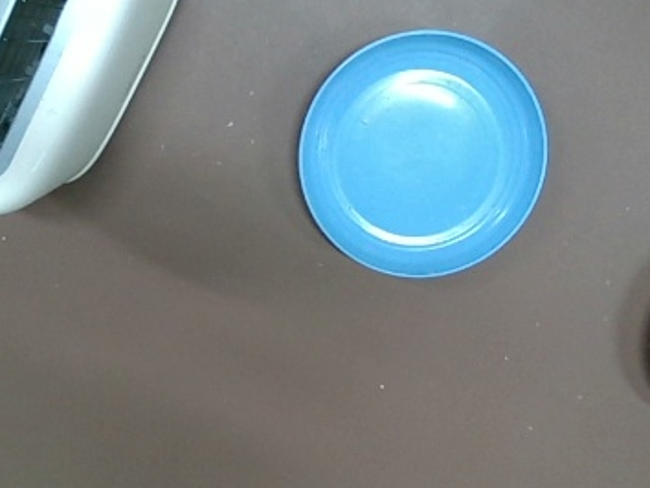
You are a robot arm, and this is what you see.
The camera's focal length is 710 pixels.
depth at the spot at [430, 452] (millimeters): 673
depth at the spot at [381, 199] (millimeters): 594
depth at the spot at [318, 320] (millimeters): 627
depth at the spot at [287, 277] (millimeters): 615
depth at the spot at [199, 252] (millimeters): 603
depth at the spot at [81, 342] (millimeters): 617
